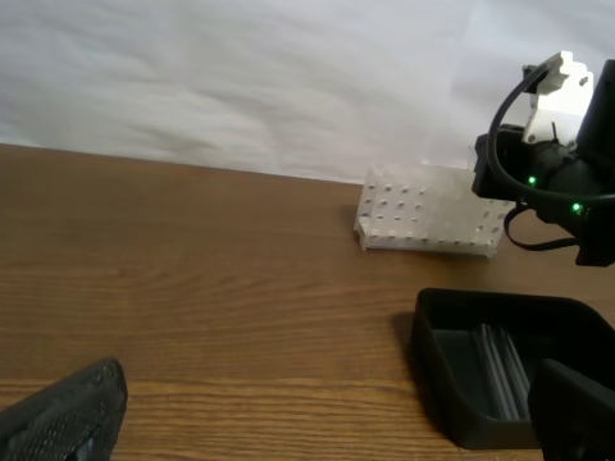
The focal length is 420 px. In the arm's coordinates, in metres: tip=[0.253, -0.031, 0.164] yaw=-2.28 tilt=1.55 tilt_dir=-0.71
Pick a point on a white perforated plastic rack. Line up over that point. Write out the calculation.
White perforated plastic rack: pixel (423, 211)
Spot straight below the gripper: below the picture
Gap right in the picture ≈ 0.117 m
Gap up in the picture ≈ 0.386 m
Picture right, in the arm's axes = (cos(yaw), sin(yaw)) = (cos(-2.28), sin(-2.28)) = (-0.651, -0.759)
Picture up, in the arm's axes = (-sin(yaw), cos(yaw)) = (0.759, -0.651)
Move = gap right * picture right + gap up * picture up = 0.117 * (-0.651, -0.759) + 0.386 * (0.759, -0.651) = (0.217, -0.340) m
Goal = tip + move = (0.253, -0.031) + (0.217, -0.340) = (0.470, -0.371) m
Length of the move = sqrt(0.217^2 + (-0.340)^2) = 0.403 m
Lined up before the move (within 0.02 m)? 0.403 >= 0.02, so no
